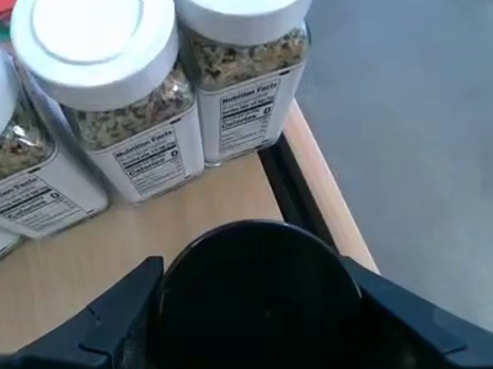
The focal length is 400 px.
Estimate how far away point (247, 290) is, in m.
0.076
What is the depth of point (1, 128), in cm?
10.7
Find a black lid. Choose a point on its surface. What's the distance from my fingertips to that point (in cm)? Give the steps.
Where the fingertips would meet: at (250, 275), depth ~ 10.9 cm
Black lid: at (257, 326), depth ~ 7.5 cm
Ahead = object depth - fingertip depth = 7.5 - 10.9 = -3.4 cm
Right of the fingertips ~ -0.2 cm
Down from the fingertips ~ 0.4 cm
Straight-line distance = sqrt(ahead**2 + right**2 + down**2) = sqrt((-3.4)**2 + (-0.2)**2 + 0.4**2) = 3.4 cm
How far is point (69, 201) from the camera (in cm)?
16.5
